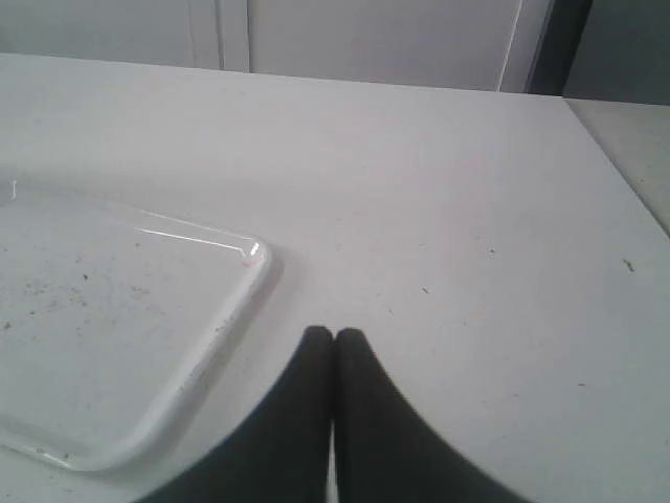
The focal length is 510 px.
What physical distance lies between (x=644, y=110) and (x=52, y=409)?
0.729 metres

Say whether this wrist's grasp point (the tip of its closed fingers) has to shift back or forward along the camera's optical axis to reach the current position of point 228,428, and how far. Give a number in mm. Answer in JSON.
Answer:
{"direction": "forward", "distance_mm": 156}

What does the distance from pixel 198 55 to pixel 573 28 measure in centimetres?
69.4

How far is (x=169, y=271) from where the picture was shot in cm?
37.0

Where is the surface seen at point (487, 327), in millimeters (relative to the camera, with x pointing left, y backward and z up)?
(-102, -345, -65)

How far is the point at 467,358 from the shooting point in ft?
1.058

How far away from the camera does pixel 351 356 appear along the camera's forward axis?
0.101 meters

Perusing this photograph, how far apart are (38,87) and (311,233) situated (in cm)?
43.3

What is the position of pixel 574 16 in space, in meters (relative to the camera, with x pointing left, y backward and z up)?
(-0.429, -0.929, 0.380)

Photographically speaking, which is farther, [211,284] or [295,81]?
[295,81]

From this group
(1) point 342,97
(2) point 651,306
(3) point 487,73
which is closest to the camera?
(2) point 651,306

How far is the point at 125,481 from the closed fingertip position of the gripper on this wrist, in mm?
187

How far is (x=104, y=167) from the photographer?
0.486 metres

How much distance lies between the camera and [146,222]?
41.2cm

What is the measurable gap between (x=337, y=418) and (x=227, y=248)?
311 millimetres

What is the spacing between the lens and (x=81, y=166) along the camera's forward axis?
1.588 feet

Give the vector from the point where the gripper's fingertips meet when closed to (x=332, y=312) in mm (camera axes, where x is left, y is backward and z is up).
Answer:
(0, -228, -24)

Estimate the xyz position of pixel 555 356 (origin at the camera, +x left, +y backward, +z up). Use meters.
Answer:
(-0.140, -0.328, -0.080)

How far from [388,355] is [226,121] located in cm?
36.4

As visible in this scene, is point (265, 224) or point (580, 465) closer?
point (580, 465)

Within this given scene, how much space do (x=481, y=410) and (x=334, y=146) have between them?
327 mm

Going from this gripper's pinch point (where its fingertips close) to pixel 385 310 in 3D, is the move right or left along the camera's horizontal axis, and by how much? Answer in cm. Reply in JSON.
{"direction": "right", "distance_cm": 3.6}

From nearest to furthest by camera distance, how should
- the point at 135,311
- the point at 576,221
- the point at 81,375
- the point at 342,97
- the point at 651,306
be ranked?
the point at 81,375
the point at 135,311
the point at 651,306
the point at 576,221
the point at 342,97

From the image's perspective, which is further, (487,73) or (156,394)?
(487,73)

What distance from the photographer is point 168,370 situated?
0.993 feet

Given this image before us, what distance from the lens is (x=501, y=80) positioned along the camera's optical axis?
3.300 ft

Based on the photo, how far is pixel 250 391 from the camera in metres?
0.295
